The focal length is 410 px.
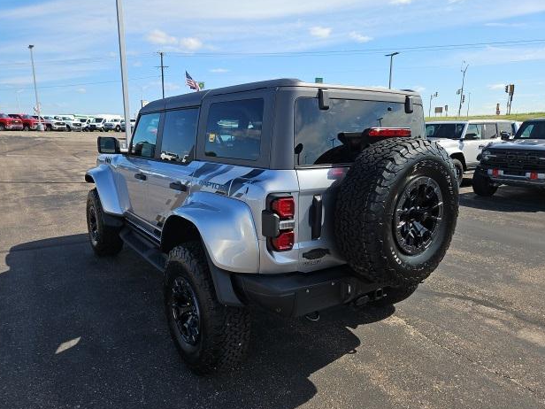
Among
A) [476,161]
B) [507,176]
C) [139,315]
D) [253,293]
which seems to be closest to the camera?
[253,293]

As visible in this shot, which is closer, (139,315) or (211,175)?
(211,175)

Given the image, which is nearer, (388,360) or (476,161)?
(388,360)

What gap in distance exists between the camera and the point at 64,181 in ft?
39.3

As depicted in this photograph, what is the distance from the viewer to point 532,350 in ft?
10.3

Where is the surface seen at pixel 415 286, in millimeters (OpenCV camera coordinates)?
(1151, 659, 3279)

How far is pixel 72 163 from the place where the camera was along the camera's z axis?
16.8m

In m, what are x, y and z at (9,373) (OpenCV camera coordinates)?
(-1.84, 1.18, 2.81)

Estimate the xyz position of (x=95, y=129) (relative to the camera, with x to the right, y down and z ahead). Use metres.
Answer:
(-23.04, -9.76, 52.98)

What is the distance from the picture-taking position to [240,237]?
2.46 meters

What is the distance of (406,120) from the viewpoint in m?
3.28

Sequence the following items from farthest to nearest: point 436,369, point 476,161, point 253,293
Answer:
point 476,161, point 436,369, point 253,293

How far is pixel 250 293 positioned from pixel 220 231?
1.39ft

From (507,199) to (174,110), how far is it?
8917 mm

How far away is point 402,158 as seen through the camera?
93.9 inches

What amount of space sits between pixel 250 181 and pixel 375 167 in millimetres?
748

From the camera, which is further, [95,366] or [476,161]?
[476,161]

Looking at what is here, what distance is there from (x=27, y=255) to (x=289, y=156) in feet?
14.7

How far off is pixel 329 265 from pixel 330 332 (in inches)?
40.2

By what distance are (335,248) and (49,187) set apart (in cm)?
1047

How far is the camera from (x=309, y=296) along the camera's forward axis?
243 centimetres

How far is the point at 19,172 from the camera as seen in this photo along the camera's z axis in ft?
44.9

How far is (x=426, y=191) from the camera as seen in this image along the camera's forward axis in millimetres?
2607
